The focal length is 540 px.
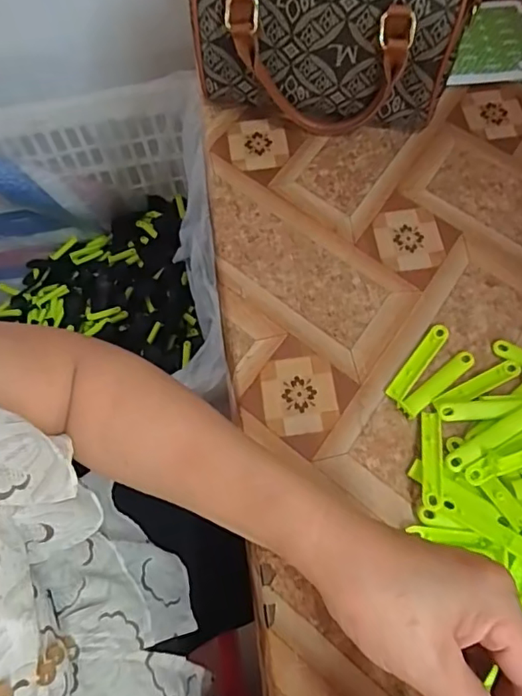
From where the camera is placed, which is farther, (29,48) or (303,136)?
(29,48)

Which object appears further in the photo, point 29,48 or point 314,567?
point 29,48

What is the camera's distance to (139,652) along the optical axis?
401 millimetres

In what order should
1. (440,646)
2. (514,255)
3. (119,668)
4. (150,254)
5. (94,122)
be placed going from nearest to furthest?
(440,646) < (119,668) < (514,255) < (94,122) < (150,254)

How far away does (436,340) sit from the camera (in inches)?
17.41

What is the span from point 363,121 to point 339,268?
170 mm

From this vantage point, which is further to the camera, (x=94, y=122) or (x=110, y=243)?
(x=110, y=243)

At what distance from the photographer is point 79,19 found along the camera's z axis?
3.973ft

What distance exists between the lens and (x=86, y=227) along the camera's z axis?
1321mm

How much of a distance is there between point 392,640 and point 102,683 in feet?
0.791

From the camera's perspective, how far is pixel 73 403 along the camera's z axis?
1.060 ft

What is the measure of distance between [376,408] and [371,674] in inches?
7.07

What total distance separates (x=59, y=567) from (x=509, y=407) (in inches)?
13.97

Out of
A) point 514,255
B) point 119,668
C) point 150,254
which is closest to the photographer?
point 119,668

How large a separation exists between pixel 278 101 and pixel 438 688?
0.502 m

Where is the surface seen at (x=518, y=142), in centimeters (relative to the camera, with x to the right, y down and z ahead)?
(25.7, -20.5, 53.6)

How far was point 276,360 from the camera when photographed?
0.442m

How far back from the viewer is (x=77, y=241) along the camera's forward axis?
4.433ft

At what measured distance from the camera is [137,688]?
1.266 ft

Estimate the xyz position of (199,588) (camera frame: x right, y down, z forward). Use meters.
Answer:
(-0.059, 0.231, 0.517)

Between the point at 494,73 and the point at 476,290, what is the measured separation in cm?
27.3

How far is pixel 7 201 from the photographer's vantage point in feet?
3.832

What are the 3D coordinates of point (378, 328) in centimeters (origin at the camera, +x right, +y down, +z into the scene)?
(9.9, -1.6, 45.2)
